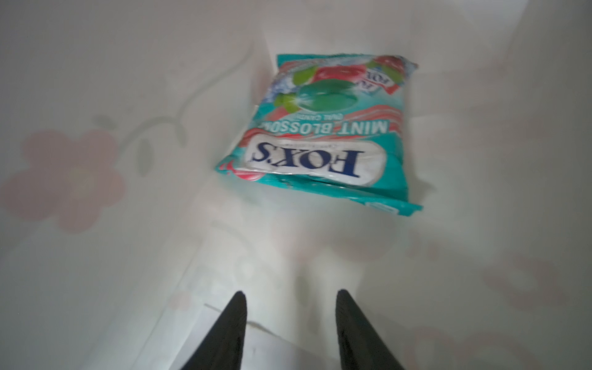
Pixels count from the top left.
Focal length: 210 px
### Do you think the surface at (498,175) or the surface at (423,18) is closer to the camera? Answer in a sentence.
Comparing the surface at (498,175) with the surface at (423,18), the nearer to the camera is the surface at (498,175).

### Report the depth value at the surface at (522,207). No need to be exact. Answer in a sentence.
The surface at (522,207) is at a depth of 0.14 m.

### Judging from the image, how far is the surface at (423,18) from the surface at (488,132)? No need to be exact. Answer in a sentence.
The estimated distance from the surface at (488,132) to the surface at (423,18) is 0.12 m.

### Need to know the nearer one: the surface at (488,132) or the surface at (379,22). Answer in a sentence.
Of the surface at (379,22) and the surface at (488,132), the one nearer the lens is the surface at (488,132).

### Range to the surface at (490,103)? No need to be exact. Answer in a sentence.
The camera sees the surface at (490,103) at a depth of 0.16 m.

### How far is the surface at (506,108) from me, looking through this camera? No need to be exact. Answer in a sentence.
From the lens, the surface at (506,108) is about 0.16 m away.

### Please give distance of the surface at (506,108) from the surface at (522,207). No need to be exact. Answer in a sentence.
The 3D distance between the surface at (506,108) and the surface at (522,207) comes to 0.07 m.

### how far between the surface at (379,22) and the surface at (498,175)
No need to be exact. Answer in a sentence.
The vector from the surface at (379,22) to the surface at (498,175) has a length of 0.17 m.

